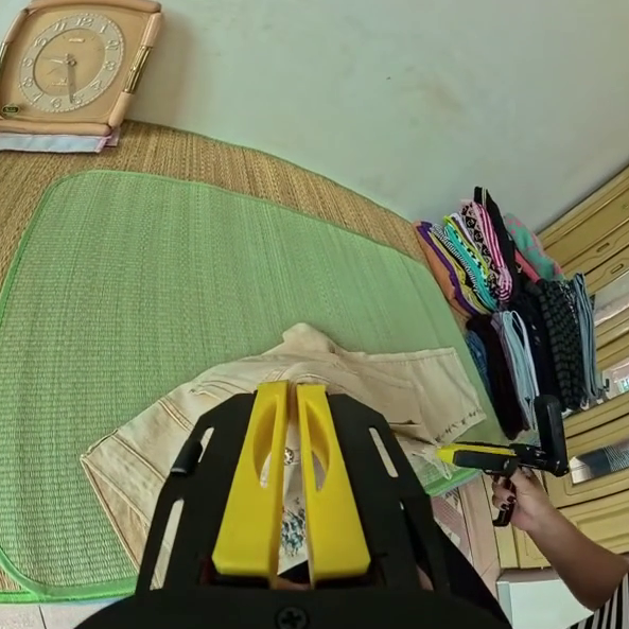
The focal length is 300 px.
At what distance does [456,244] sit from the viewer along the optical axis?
1.179 meters

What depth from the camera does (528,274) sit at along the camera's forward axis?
1.287m

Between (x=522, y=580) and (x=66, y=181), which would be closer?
(x=66, y=181)

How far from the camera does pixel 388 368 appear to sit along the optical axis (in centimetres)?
67.6

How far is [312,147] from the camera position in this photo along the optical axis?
101.0cm

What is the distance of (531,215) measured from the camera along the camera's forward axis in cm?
148.5

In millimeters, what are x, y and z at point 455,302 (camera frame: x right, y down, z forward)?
(559, -68, 1143)

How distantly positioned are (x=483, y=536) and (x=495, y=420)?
49.88 inches

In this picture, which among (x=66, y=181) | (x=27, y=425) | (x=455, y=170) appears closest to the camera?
(x=27, y=425)

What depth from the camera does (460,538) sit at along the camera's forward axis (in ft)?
4.208

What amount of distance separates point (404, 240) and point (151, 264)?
1.000 m

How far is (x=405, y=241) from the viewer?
1.216m

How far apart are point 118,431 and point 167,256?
337mm

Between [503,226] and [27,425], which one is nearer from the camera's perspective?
[27,425]

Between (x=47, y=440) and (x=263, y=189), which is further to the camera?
(x=263, y=189)

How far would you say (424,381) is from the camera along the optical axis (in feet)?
2.416

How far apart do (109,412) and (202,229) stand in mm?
422

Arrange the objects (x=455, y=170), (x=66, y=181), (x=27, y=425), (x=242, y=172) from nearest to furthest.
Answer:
1. (x=27, y=425)
2. (x=66, y=181)
3. (x=242, y=172)
4. (x=455, y=170)

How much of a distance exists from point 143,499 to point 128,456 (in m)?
0.057

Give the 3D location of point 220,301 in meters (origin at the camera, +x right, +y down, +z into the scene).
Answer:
(-0.169, -0.028, 0.532)

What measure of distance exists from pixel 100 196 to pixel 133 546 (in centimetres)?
63.7

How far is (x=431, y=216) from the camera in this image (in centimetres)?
142.1

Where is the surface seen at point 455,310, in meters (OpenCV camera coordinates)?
(0.561, -0.039, 1.145)
